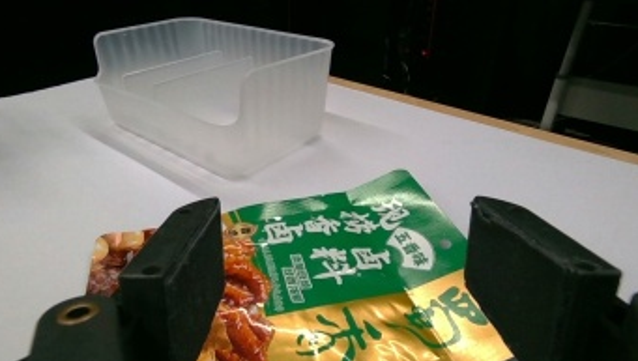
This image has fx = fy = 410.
### Which is farther from the spot the photo was taken from, the spot at pixel (313,259) or the container at (212,96)?
container at (212,96)

### Report the point-to-point distance between the spot at pixel (569,111) and the pouch at (324,279). Report lengths in mm. No need to be exact. Number only.
1677

### Compute the depth of the spot at pixel (569,111) in camera coordinates. Report lengths in mm. No need to be exact. Number only.
1577

